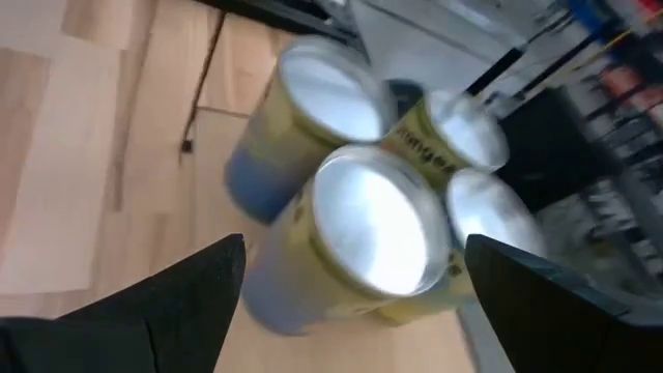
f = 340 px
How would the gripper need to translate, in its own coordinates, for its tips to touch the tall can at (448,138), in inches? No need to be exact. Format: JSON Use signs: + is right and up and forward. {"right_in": 2, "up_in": 1, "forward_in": 4}
